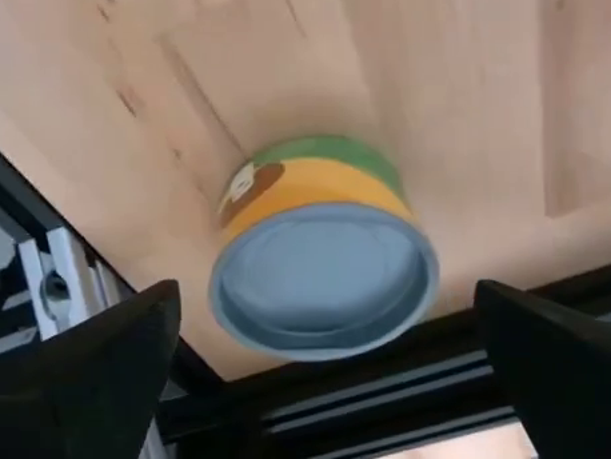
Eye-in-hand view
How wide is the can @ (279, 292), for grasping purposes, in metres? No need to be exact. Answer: 0.05 m.
